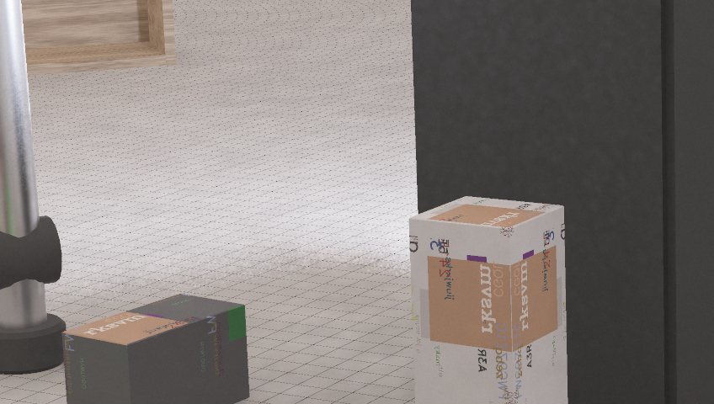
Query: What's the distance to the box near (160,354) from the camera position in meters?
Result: 1.6 m.
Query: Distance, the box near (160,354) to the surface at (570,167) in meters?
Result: 0.3 m.
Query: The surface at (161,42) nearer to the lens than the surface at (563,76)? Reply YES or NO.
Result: NO.
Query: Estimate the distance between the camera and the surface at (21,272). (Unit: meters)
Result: 1.8 m.
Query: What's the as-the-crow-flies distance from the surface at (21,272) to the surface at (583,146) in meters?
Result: 0.5 m.
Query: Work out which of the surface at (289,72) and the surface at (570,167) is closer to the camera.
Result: The surface at (570,167).
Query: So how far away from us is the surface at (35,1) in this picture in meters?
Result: 3.5 m.
